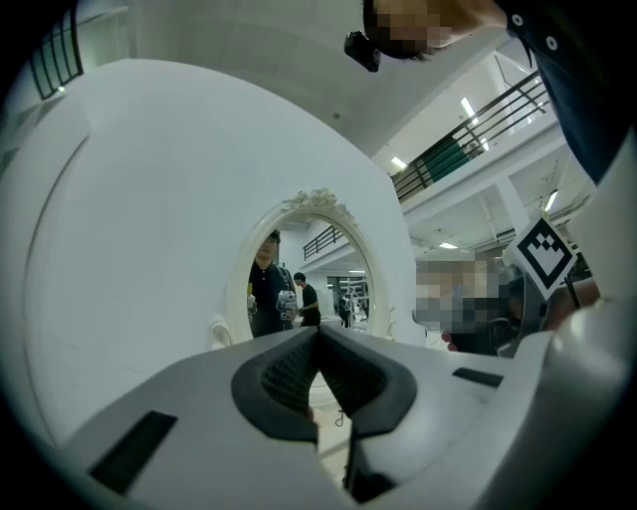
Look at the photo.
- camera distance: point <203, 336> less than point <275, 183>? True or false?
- true
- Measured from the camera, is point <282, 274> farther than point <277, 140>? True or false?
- false
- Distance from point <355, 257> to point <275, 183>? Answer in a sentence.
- The vector from point <275, 183> to point <355, 257> has a length of 42.8 cm.
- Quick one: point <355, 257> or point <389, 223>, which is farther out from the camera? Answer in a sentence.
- Of point <389, 223> and point <355, 257>, the camera is farther from point <389, 223>.
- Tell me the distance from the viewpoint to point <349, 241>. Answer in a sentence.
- Point <349, 241> sits 61.0 cm from the camera.
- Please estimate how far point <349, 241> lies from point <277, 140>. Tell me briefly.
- Straight-line distance, point <349, 241> to point <277, 140>: 54.5 cm.
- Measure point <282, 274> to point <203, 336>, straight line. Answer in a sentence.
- The distance of point <282, 274> from point <203, 336> is about 27.6 cm.
